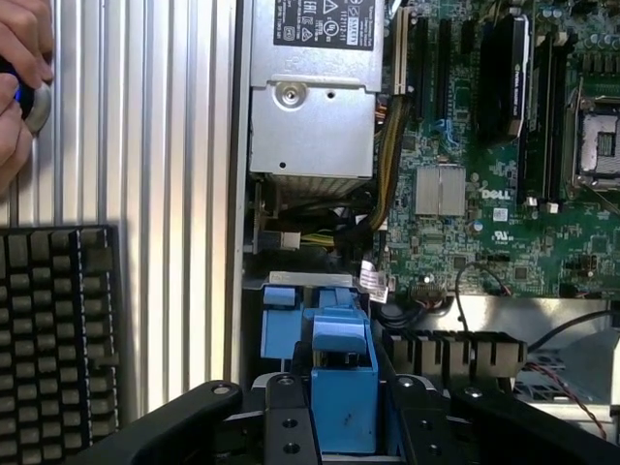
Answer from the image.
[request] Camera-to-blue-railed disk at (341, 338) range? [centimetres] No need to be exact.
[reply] 12
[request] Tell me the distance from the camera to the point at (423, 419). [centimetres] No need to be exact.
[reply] 9
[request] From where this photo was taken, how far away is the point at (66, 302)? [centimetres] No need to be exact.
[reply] 32
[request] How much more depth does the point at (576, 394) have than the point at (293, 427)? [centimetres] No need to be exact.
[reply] 20
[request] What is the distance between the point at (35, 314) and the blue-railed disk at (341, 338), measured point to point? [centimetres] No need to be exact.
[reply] 32
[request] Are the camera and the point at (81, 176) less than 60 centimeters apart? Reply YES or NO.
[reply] YES
